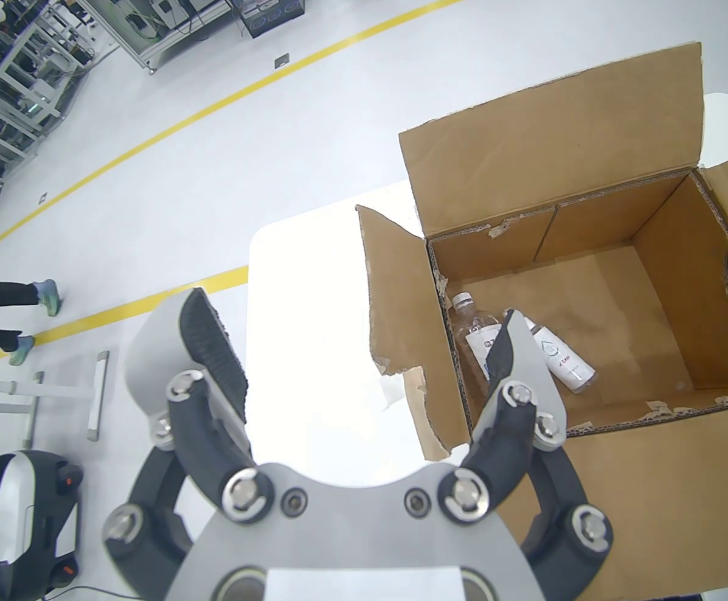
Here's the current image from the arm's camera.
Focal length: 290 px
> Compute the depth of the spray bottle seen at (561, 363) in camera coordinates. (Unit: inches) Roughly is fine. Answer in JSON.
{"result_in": 15}
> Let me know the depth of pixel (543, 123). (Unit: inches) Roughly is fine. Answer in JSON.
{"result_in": 11}
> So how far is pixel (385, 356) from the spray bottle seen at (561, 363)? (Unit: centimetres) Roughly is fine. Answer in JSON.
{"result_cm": 29}
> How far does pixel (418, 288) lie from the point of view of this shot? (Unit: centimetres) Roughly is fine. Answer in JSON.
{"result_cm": 31}
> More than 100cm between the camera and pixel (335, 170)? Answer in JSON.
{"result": true}
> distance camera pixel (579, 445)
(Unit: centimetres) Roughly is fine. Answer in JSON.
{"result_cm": 25}
